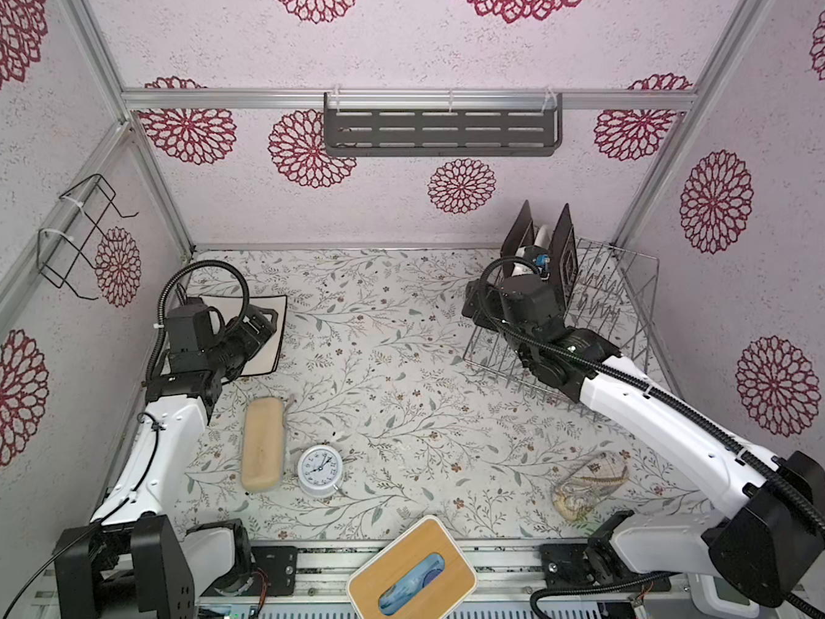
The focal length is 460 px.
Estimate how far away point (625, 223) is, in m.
1.218
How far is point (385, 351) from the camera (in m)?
1.035
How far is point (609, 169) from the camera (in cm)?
110.8
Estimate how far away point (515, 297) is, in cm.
59.0
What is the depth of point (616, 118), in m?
1.004
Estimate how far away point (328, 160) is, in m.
1.083
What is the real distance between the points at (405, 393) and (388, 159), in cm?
53.7
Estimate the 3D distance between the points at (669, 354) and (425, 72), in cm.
85.2
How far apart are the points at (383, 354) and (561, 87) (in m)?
0.680
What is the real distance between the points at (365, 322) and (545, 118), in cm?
59.2
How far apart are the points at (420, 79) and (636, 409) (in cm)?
73.2
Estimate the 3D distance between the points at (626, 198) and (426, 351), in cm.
66.2
